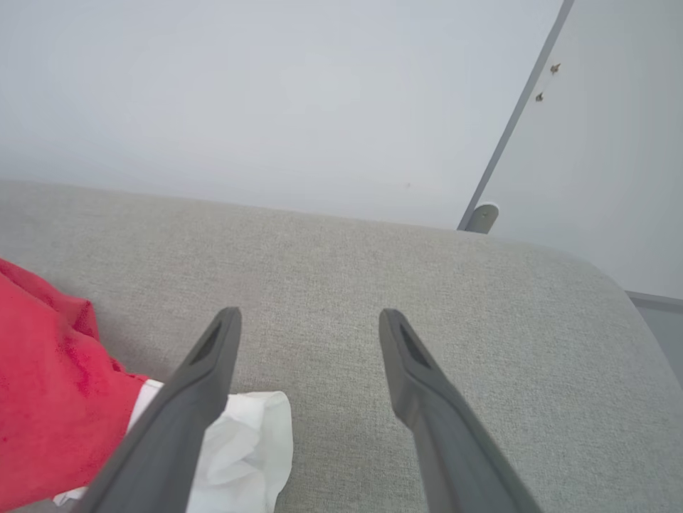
> Using depth, how far is point (321,395) from point (63,378)?
160 millimeters.
> Can you tell how far point (16,301) is from the camera?
182 millimeters.
> What distance is point (63,378) from the camera at?
167 millimeters.
> Need depth of point (233,493) from the camera.
192 millimeters.
> From this vantage point, how far off is point (461,278)?
363 millimeters.
